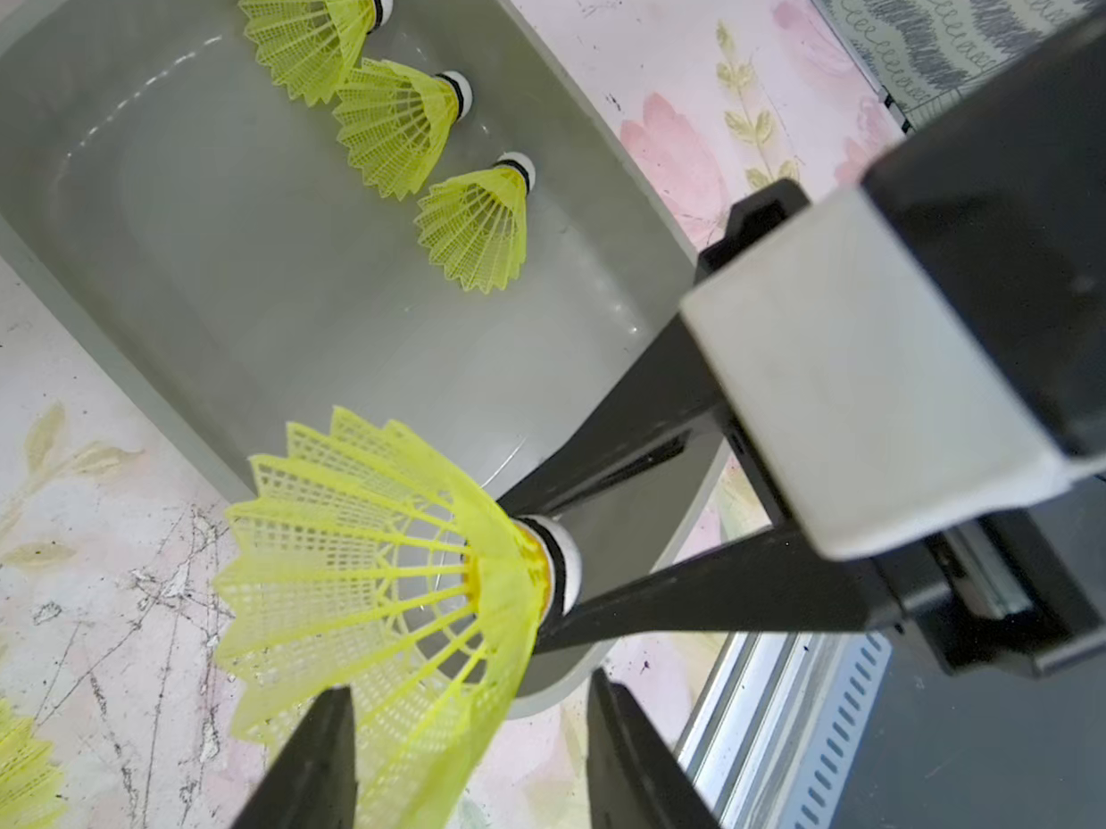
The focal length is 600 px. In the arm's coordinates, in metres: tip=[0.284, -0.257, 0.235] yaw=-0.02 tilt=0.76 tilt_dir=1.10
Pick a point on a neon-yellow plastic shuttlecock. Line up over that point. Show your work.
Neon-yellow plastic shuttlecock: pixel (310, 8)
Going straight down, the gripper lands at: (304, 582)
Gap right in the picture ≈ -0.014 m
Gap up in the picture ≈ 0.268 m
Picture right, in the arm's axes = (cos(yaw), sin(yaw)) = (cos(-0.02), sin(-0.02)) = (1.000, -0.020)
Picture up, in the arm's axes = (-sin(yaw), cos(yaw)) = (0.020, 1.000)
Move = gap right × picture right + gap up × picture up = -0.014 × (1.000, -0.020) + 0.268 × (0.020, 1.000) = (-0.009, 0.268) m
New position = tip + move = (0.284, -0.257) + (-0.009, 0.268) = (0.275, 0.011) m
Distance to move = √((-0.009)² + 0.268²) = 0.268 m
Lined up before the move (within 0.02 m)? 0.268 ≥ 0.02, so no
